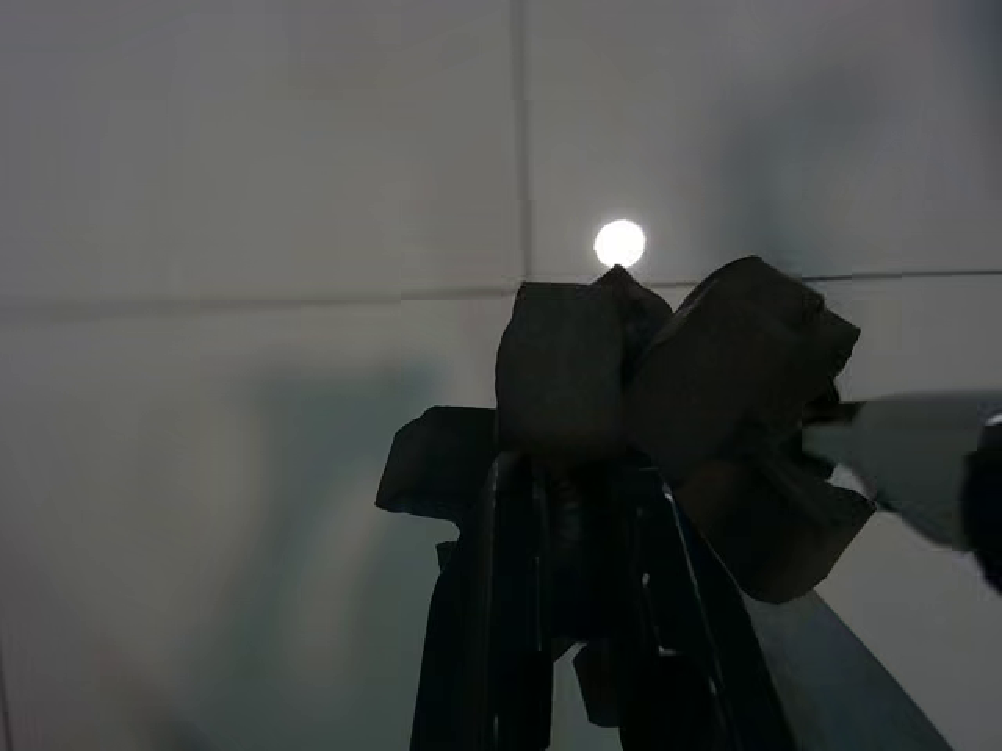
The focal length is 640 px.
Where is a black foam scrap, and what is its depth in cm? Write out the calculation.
Pixel: (558, 379)
Opposite edges: (497, 371), (620, 371)
Size in the image = 620 - 497 = 123 px
Real size ≈ 2.1 cm
Distance from the camera = focal length · real size / size in the image = 640 · 2.1 / 123 = 10.9 cm
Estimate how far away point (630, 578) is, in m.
0.075
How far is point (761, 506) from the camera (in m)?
0.133
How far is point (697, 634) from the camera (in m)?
0.067
